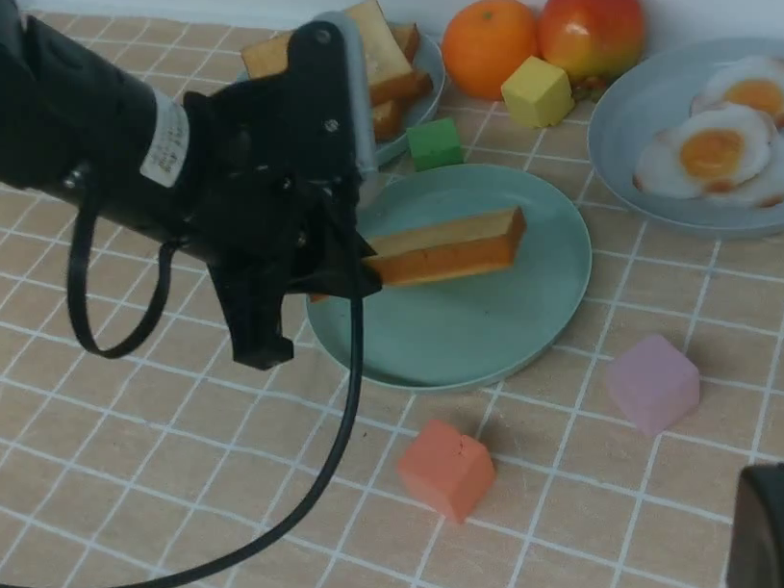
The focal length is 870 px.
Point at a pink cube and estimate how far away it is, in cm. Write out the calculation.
Position in the image: (652, 372)
Endpoints: (630, 349), (679, 418)
Span in pixels = √((679 - 630)² + (418 - 349)²) = 85 px
True span ≈ 4.5 cm
Depth = focal length × true span / span in pixels = 870 × 4.5 / 85 = 46.1 cm
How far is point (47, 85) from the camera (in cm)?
30.7
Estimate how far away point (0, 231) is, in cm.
70.4
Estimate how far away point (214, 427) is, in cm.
53.9
